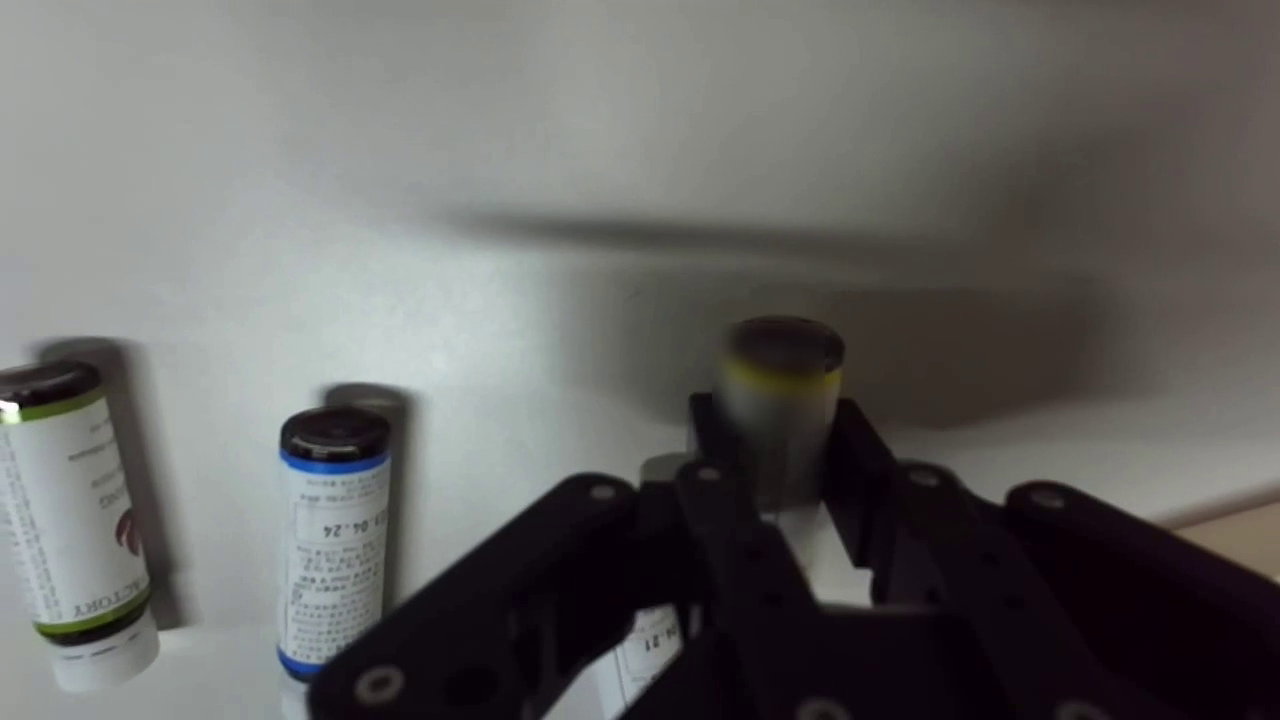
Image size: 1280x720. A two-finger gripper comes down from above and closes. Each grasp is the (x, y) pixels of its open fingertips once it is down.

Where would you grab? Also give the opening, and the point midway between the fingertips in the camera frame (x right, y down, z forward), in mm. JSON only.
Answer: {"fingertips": [[257, 524], [437, 547]], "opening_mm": 44, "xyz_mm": [-74, 43, 182]}

